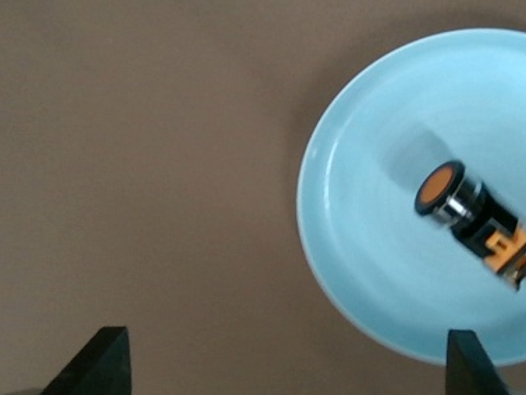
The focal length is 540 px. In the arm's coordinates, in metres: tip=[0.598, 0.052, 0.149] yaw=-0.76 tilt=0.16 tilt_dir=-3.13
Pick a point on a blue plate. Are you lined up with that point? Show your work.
Blue plate: pixel (509, 103)
Going straight down, the gripper lands at: (332, 214)
Error right in the picture ≈ 0.094 m
Error up in the picture ≈ 0.062 m
Picture right, in the arm's axes = (cos(yaw), sin(yaw)) = (cos(-0.76), sin(-0.76)) = (0.725, -0.689)
Picture up, in the arm's axes = (-sin(yaw), cos(yaw)) = (0.689, 0.725)
Move = error right · picture right + error up · picture up = 0.094 · (0.725, -0.689) + 0.062 · (0.689, 0.725) = (0.111, -0.020) m
New position = tip + move = (0.598, 0.052) + (0.111, -0.020) = (0.709, 0.032) m
Length of the move = √(0.111² + (-0.020)²) = 0.113 m
Lined up (within 0.02 m)? 0.113 ≥ 0.02, so no
